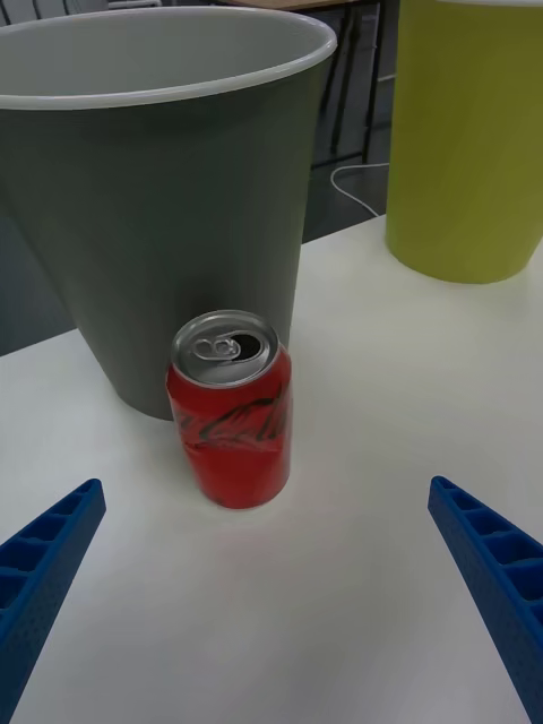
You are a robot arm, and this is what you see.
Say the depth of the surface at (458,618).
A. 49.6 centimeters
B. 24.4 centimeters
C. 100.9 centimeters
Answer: B
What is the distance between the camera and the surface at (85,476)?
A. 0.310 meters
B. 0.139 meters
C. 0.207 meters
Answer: A
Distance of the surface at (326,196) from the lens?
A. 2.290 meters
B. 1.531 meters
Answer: A
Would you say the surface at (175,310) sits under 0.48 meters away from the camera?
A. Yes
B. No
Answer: A
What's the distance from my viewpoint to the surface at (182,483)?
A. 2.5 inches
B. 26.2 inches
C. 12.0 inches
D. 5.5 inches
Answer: C
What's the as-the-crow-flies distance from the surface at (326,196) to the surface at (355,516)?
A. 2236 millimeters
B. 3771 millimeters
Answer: A
